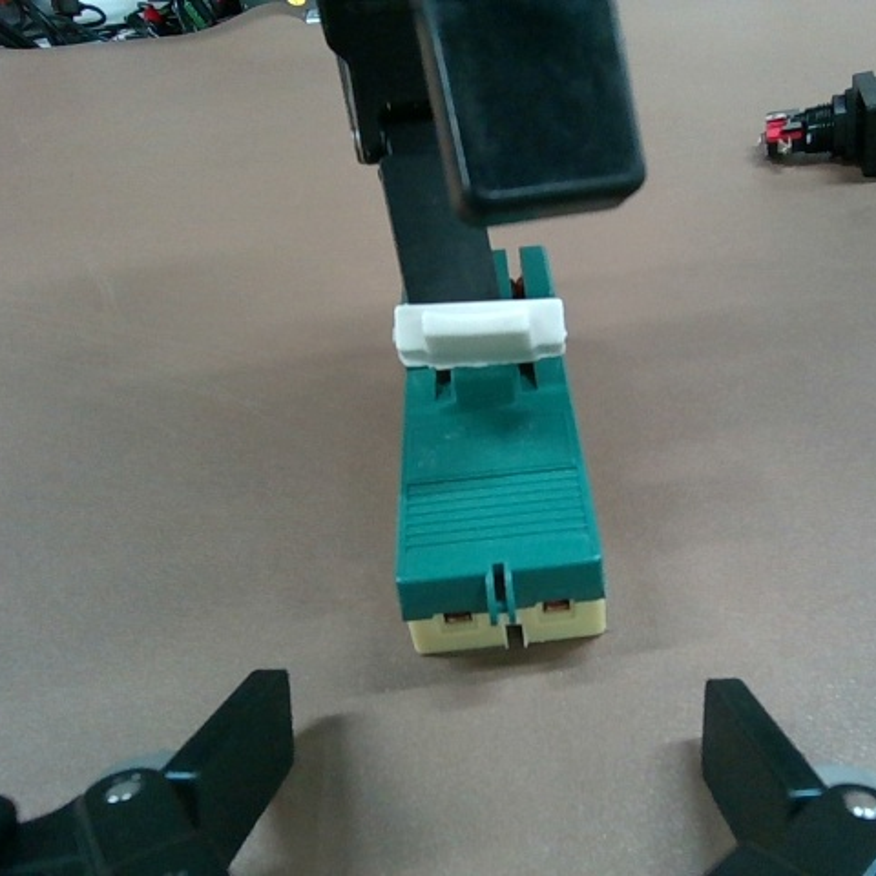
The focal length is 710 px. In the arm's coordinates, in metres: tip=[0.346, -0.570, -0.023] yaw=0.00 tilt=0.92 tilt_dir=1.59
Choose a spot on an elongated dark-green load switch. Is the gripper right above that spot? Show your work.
Elongated dark-green load switch: at (495, 510)
Spot straight below the gripper: (499, 713)
Error right in the image ≈ 0.002 m
Error up in the image ≈ 0.026 m
Image right, in the arm's axes = (cos(yaw), sin(yaw)) = (cos(0.00), sin(0.00)) = (1.000, 0.000)
Image up, in the arm's axes = (-sin(yaw), cos(yaw)) = (0.000, 1.000)
Move = error right · image right + error up · image up = 0.002 · (1.000, 0.000) + 0.026 · (0.000, 1.000) = (0.002, 0.026) m
Goal = tip + move = (0.346, -0.570) + (0.002, 0.026) = (0.348, -0.544) m
Length of the move = √(0.002² + 0.026²) = 0.026 m
Lined up (within 0.02 m)? 0.026 ≥ 0.02, so no
